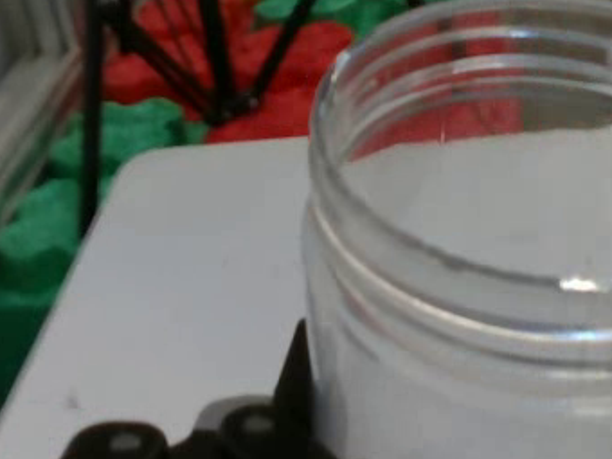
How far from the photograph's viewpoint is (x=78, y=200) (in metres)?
0.910

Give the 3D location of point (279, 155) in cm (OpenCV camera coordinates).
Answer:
(-2.0, -5.6, 82.0)

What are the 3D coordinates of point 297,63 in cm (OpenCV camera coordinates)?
(-0.8, -16.4, 107.0)

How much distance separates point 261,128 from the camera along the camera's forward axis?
97.8 cm

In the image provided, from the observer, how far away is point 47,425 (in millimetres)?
599

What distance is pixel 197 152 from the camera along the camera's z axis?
0.844m

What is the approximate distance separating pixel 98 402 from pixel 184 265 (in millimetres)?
131

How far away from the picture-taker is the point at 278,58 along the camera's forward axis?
38.25 inches

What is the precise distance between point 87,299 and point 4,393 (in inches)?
12.09

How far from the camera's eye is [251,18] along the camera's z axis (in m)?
1.241

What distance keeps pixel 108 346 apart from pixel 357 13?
0.662m

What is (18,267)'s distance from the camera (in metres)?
0.858

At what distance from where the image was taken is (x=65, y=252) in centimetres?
87.2

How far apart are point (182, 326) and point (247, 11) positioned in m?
0.669

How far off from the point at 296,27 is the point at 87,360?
1.379ft

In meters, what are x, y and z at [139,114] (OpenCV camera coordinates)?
(-0.158, -0.110, 1.027)

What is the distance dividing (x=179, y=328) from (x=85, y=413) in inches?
3.20

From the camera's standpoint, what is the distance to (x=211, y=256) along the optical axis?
2.351ft
